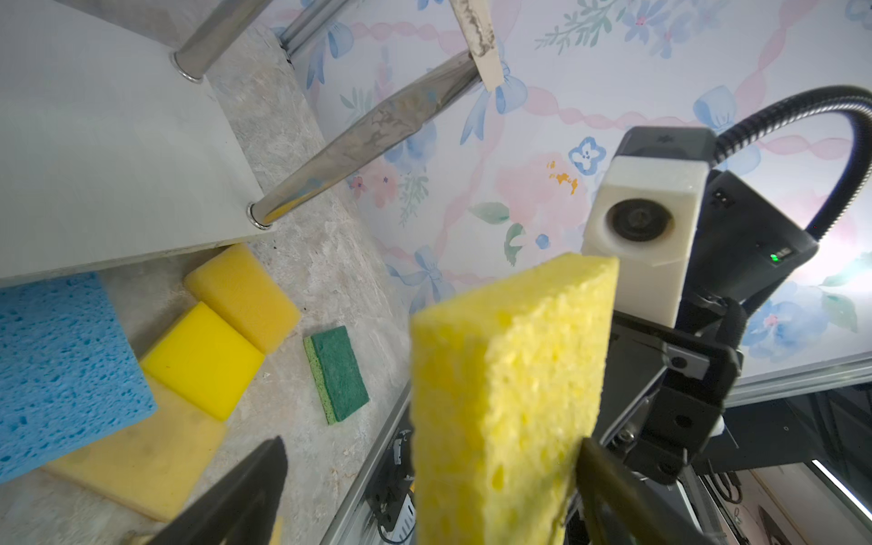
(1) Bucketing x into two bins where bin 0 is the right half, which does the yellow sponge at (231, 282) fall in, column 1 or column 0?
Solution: column 1
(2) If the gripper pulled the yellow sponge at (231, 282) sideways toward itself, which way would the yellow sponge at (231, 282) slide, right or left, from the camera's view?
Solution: right
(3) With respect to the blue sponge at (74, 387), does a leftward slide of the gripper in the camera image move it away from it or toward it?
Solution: toward it
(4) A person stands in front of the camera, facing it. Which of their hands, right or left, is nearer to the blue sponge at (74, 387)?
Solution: right
